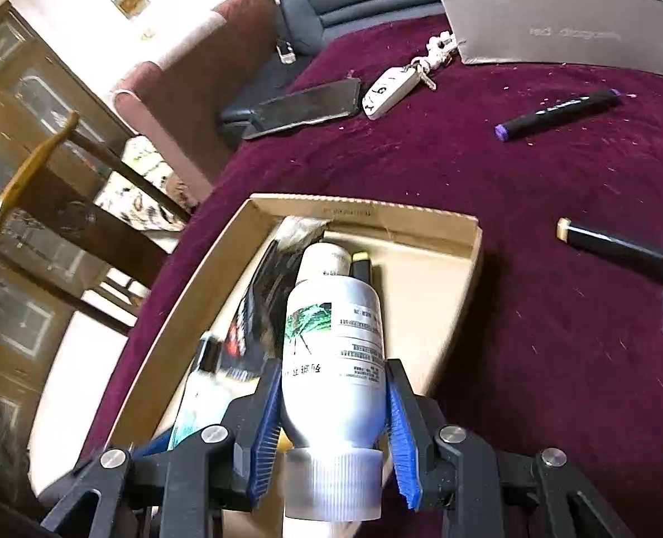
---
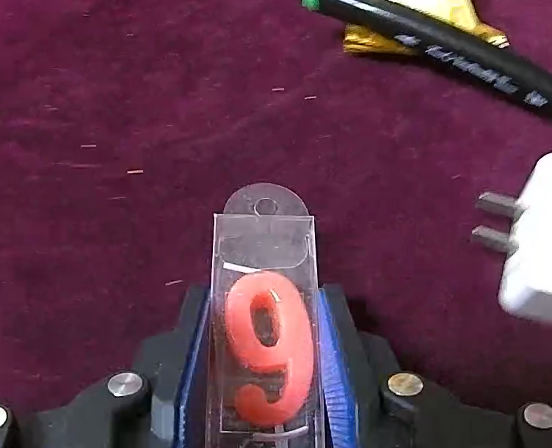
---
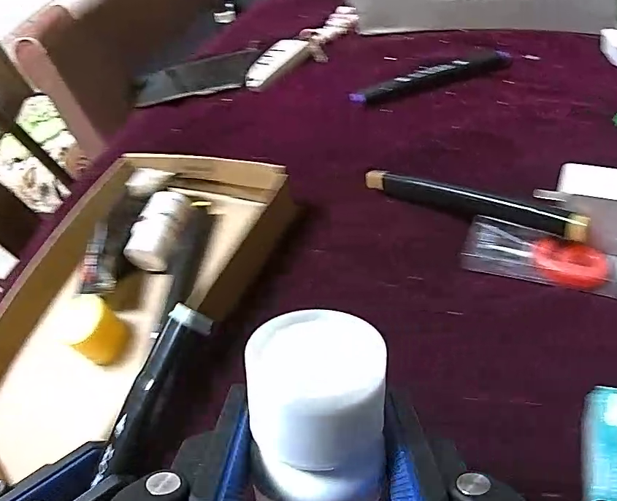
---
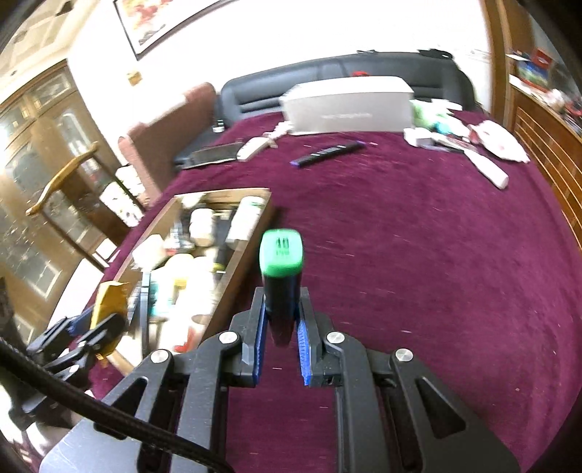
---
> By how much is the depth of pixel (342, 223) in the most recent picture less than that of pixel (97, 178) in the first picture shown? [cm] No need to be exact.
212cm
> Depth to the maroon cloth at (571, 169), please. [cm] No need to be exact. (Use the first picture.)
21cm
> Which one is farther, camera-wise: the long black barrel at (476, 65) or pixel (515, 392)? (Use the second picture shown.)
the long black barrel at (476, 65)
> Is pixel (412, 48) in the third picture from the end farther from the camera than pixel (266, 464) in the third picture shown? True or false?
true
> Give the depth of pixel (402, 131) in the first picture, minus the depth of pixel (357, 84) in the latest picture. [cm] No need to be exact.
-12cm
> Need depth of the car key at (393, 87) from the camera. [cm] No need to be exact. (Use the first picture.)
34cm
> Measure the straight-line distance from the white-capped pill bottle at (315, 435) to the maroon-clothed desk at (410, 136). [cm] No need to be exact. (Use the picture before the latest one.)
29cm
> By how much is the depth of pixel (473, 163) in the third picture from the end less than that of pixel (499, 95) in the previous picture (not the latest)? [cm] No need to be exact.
18cm
